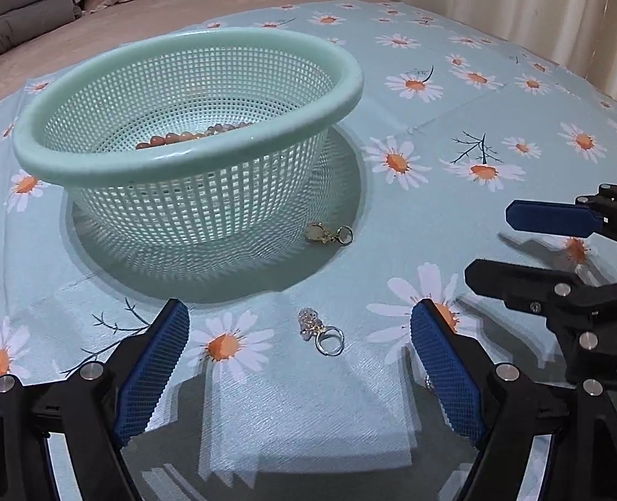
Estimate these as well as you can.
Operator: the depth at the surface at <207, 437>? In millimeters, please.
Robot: 118 millimeters
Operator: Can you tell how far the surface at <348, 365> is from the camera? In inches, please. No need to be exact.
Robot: 6 inches
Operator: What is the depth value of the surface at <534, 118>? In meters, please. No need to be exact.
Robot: 0.29 meters
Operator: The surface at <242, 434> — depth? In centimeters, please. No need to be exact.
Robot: 12 centimeters
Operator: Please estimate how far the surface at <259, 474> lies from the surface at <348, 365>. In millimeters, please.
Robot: 62 millimeters
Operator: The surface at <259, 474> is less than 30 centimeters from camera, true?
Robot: yes
